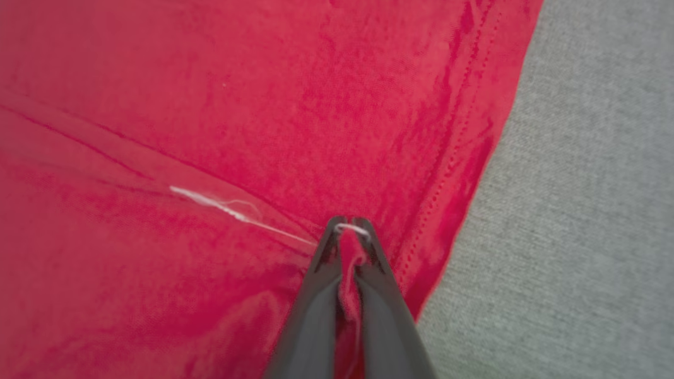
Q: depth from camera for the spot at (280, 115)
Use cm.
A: 11
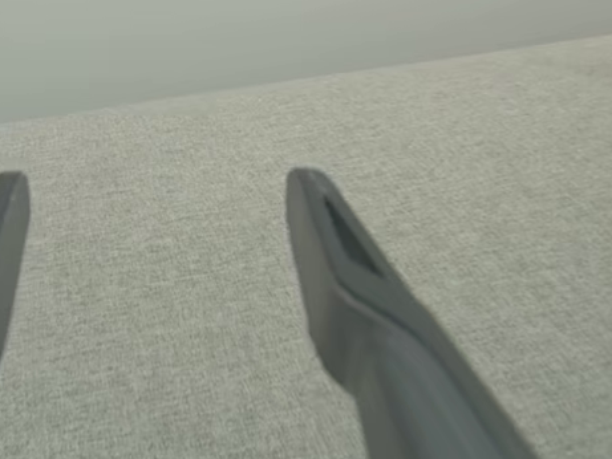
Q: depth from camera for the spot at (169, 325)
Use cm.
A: 21
